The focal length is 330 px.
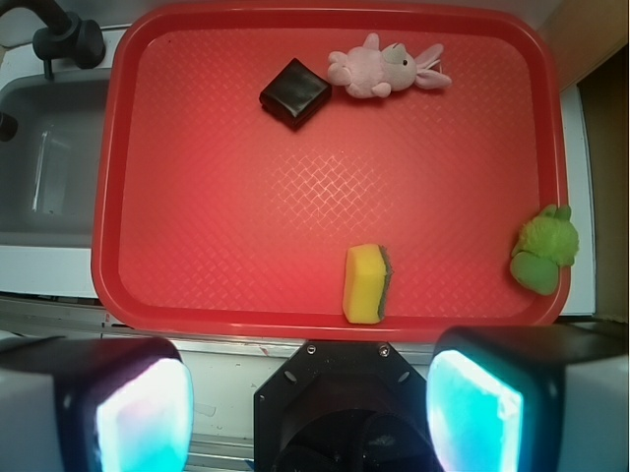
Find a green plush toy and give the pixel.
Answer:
(543,250)

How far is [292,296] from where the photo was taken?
0.30m

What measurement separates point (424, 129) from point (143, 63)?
292 mm

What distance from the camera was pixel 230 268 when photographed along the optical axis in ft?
0.99

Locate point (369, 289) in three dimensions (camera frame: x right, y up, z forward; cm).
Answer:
(5.9, -4.1, 27.0)

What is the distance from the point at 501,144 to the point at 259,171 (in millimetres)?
236

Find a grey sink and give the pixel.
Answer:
(44, 167)

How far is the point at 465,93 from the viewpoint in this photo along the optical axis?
0.31 metres

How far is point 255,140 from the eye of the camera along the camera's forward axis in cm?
31.0

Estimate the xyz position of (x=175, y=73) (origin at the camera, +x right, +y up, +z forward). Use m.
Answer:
(-0.124, 0.169, 0.318)

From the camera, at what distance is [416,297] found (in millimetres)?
295

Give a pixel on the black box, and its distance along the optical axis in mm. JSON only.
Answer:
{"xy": [294, 92], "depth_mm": 296}

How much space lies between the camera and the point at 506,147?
12.01 inches

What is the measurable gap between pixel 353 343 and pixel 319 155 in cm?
17.5

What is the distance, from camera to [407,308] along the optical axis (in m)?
0.29

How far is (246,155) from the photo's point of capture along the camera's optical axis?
30.9 centimetres

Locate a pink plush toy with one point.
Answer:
(380, 69)

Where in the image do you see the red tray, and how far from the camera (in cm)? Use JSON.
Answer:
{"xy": [245, 216], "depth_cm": 30.5}

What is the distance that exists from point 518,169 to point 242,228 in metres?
0.27

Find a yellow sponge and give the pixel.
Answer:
[366,283]
